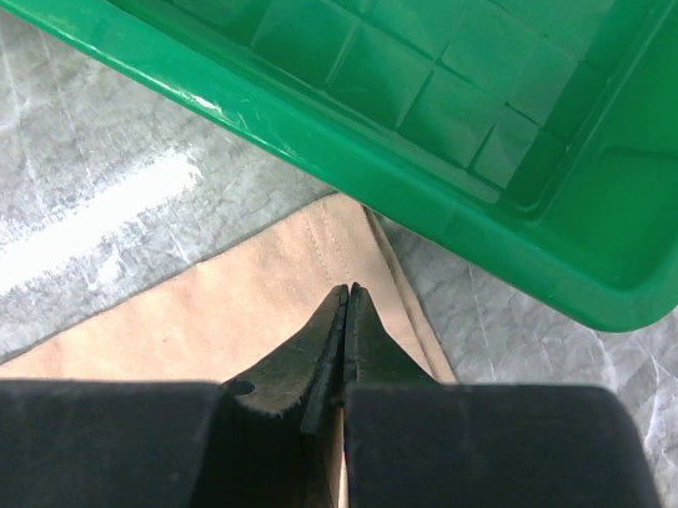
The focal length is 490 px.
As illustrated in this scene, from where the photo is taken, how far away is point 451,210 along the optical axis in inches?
4.32

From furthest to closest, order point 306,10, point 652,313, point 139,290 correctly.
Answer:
1. point 139,290
2. point 306,10
3. point 652,313

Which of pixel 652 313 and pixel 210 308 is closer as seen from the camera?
pixel 652 313

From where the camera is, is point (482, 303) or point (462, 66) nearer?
point (462, 66)

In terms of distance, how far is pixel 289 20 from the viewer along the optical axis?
0.508 ft

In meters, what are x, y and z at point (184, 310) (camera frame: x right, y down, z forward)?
(-0.055, 0.020, 0.180)

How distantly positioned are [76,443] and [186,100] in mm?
84

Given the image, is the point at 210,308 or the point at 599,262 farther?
the point at 210,308

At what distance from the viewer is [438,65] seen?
159 millimetres

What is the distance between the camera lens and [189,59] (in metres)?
0.10

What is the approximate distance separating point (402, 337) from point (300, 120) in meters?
0.11

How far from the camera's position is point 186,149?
16.6 cm

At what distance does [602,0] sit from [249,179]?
0.436ft

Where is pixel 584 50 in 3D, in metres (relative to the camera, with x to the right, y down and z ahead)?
(0.083, -0.069, 0.158)

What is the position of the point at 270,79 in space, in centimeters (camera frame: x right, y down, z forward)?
(-2.2, -5.6, 15.7)

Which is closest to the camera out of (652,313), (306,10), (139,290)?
(652,313)

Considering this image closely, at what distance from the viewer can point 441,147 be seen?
16.5 cm

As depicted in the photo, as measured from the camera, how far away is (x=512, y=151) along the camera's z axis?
0.17m

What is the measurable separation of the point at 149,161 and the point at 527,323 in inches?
5.86

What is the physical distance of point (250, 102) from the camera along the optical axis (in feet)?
0.34

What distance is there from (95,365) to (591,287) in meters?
0.17

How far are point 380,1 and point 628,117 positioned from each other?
8.8cm

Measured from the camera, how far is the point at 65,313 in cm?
18.0
